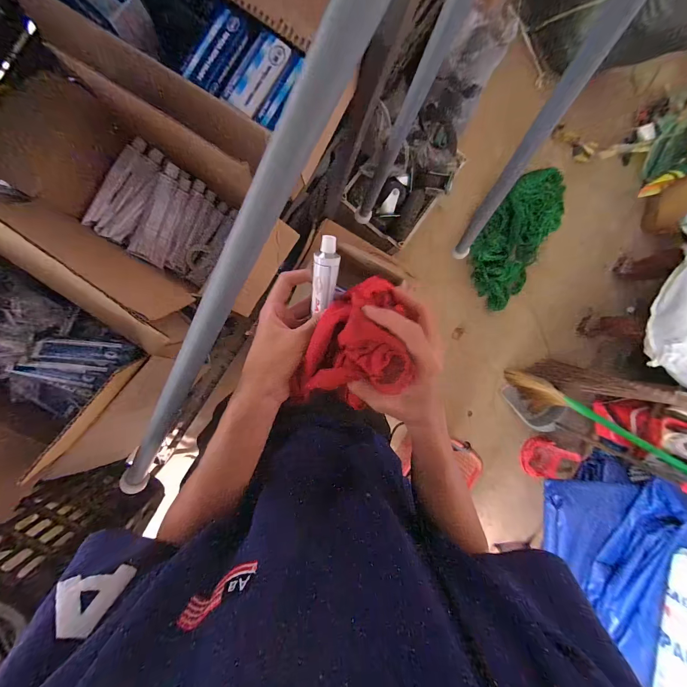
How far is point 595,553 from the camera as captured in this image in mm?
1031

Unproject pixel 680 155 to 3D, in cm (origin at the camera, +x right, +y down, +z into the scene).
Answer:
(171.6, -95.7, 154.6)

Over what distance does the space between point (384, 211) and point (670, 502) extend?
1.394m

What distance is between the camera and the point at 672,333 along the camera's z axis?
3.438ft

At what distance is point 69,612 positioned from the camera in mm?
226

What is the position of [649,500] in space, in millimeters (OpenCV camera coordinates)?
(1036, 532, 1026)

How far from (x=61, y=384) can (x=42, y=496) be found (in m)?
0.214

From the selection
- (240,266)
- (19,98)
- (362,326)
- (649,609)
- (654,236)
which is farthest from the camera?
(654,236)

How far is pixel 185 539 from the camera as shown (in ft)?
1.013

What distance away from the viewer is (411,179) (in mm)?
1151

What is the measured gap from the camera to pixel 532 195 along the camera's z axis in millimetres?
1296

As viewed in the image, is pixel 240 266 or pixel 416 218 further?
pixel 416 218

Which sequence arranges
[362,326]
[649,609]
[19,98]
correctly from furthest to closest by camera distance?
[649,609] → [19,98] → [362,326]

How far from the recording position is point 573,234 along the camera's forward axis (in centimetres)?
158.1

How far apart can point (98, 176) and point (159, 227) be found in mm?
96

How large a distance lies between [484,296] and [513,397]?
21.68 inches

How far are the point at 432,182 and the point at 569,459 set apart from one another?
145.0cm

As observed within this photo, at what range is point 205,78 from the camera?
368mm

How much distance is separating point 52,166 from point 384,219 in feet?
3.321

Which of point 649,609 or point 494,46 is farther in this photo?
point 494,46

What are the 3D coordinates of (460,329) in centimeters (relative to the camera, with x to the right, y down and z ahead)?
(57.7, -7.1, 149.0)

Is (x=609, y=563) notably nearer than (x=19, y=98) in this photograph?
No

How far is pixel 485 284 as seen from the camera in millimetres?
1399
